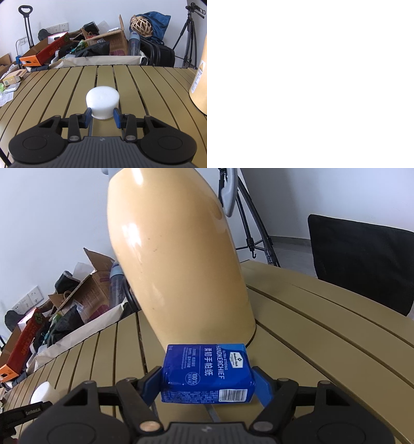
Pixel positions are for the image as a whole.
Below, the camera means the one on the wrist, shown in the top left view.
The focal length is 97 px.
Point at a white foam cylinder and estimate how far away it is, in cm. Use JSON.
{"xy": [102, 100], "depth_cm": 15.2}
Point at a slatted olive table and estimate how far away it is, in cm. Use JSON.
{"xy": [135, 84], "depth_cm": 27.8}
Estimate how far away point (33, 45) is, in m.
0.620
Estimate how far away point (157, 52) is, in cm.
35.4
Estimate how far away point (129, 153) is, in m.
0.045
